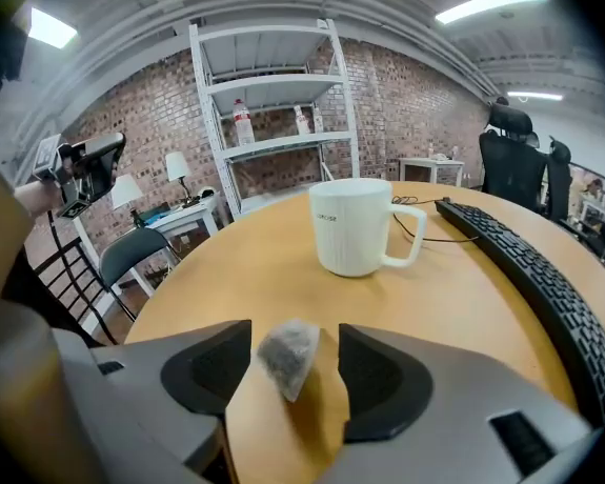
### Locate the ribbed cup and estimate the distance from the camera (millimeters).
(354, 226), 145 millimeters

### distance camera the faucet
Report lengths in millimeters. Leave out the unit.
Not visible

